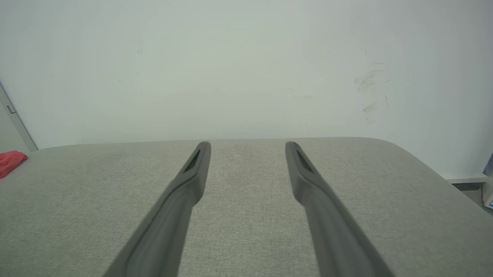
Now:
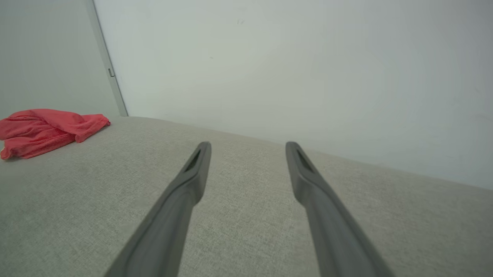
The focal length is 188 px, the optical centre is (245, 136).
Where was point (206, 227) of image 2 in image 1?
[132, 194]
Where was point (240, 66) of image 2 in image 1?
[147, 86]
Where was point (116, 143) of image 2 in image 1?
[41, 169]
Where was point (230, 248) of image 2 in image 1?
[148, 198]
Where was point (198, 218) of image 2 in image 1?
[125, 192]
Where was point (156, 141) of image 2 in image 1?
[80, 159]
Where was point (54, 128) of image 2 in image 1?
out of view
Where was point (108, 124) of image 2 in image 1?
[26, 157]
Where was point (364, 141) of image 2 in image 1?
[250, 126]
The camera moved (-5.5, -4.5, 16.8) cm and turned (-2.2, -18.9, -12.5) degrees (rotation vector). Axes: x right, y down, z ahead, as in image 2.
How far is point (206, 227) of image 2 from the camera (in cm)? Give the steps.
Same point in image 1: (132, 194)
Lens distortion: small
Corrected for the turn = (132, 194) rotated by (2.2, 18.9, 12.5) degrees = (197, 163)
Shift in y = 163 - 227 = -64 px
Pixels from centre = 163 - 136 = 27 px
Depth = (focal length · move down - pixels from centre · move ahead) / shift = (188 · (-4.5) - 27 · 16.8) / (-64) = (-846 - 453.6) / (-64) = -1299.6 / (-64) = 20.3 cm
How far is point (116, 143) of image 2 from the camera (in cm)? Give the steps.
Same point in image 1: (41, 169)
Lens distortion: too large to triangulate
Estimated depth ≈ 39.4 cm
